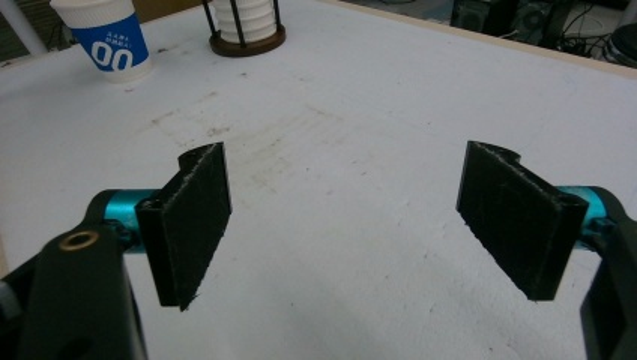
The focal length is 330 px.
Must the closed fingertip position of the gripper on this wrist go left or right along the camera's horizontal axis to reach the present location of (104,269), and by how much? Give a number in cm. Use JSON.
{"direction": "left", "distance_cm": 4.7}

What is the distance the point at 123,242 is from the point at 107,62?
0.394 m

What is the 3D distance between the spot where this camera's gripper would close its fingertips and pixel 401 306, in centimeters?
9.6

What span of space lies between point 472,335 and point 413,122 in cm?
18.5

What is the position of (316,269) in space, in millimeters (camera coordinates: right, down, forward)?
(-1, 54, 196)

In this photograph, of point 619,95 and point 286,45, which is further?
point 286,45

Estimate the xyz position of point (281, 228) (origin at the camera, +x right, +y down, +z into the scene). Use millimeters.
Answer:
(-25, 33, 219)

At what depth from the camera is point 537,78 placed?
1.082ft

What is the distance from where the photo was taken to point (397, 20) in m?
0.479

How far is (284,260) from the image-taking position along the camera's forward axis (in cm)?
20.2

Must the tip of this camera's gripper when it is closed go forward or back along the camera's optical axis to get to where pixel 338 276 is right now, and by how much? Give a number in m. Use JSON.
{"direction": "forward", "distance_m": 0.079}

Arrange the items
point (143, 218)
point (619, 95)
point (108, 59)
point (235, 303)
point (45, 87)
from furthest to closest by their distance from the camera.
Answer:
point (45, 87) → point (108, 59) → point (619, 95) → point (235, 303) → point (143, 218)

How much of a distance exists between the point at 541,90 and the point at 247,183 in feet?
0.960

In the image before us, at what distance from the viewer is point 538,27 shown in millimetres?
1395

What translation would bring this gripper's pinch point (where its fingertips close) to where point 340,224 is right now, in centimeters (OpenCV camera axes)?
(0.6, 2.3, 10.6)

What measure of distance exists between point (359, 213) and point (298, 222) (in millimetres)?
42

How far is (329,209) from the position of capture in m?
0.228

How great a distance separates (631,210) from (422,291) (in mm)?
152

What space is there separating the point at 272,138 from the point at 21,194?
0.211 m

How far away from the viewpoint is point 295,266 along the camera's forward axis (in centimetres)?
19.8

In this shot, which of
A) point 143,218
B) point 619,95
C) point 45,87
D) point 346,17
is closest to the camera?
point 143,218

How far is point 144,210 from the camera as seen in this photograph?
0.069 metres

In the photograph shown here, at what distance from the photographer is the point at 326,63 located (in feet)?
1.292

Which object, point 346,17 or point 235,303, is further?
point 346,17

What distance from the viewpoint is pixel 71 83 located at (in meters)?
0.415

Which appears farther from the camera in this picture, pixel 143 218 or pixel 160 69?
pixel 160 69

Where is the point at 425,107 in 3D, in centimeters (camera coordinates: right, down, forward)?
(10.2, -6.9, 31.0)
